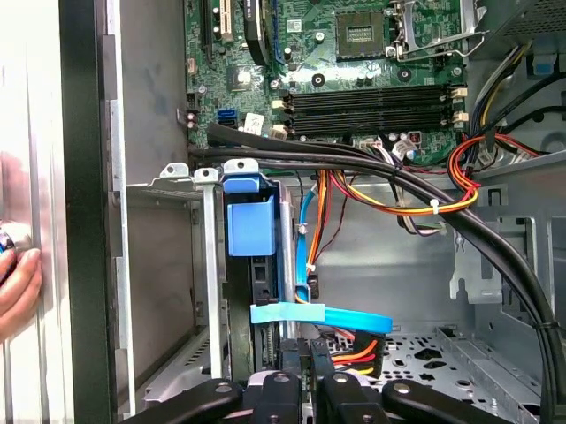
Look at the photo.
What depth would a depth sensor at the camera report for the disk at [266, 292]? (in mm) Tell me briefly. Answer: Depth: 177 mm.
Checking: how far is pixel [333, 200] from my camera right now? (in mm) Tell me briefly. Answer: About 326 mm from the camera.
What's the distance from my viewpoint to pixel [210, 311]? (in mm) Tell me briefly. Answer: I'd estimate 178 mm.
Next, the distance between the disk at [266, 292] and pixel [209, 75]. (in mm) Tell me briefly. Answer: Straight line: 228 mm.
